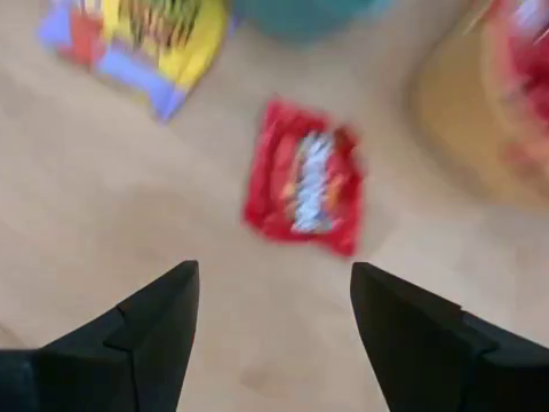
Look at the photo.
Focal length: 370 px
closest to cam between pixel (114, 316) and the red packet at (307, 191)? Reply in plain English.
Pixel (114, 316), I think.

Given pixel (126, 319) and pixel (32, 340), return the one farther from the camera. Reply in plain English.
Pixel (32, 340) is deeper.

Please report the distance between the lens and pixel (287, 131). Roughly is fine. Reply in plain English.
Estimated at 9 in.

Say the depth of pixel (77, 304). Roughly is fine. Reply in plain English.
Estimated at 8 in.

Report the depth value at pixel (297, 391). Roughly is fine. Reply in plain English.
9 in from the camera.

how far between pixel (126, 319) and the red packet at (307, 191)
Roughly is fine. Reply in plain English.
They're about 6 in apart.

